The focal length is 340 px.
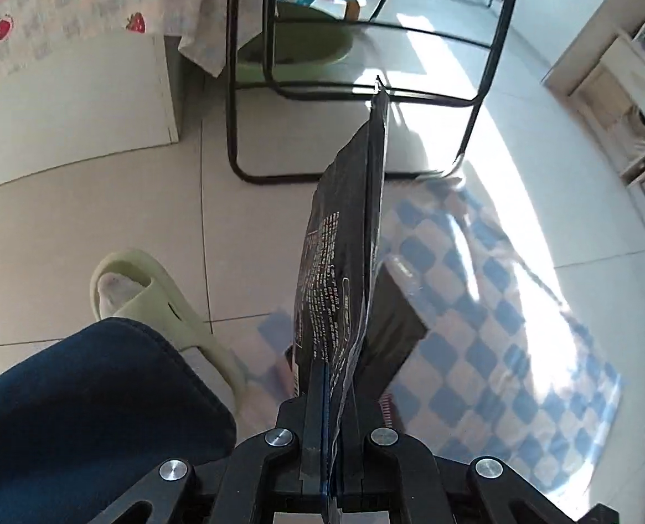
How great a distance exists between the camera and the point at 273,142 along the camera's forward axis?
18.18 inches

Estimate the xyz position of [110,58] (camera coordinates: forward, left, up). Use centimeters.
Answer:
(29.4, 25.2, 24.6)

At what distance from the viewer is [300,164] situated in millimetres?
495

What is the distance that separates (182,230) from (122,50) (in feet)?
0.831

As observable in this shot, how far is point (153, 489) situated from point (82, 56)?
433 millimetres

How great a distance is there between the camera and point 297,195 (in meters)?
0.474

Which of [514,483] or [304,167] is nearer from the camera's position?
[514,483]

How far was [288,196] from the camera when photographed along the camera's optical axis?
460 millimetres

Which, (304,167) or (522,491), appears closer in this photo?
(522,491)

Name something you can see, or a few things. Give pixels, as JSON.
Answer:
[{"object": "black metal rack", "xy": [376, 97]}, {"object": "black pouch", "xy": [343, 261]}, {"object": "dark flat box", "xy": [394, 327]}, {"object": "pale green slipper", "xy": [146, 294]}, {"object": "blue-and-white checkered mat", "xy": [506, 306]}]

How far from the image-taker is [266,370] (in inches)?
14.47

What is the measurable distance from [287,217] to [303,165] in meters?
0.101

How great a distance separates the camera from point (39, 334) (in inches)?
13.01

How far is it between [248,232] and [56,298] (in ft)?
0.948

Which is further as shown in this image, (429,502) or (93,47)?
(93,47)

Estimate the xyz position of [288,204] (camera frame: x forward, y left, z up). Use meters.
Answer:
(0.456, 0.046, 0.077)

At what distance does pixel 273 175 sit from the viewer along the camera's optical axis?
444mm

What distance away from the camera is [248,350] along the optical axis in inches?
14.11
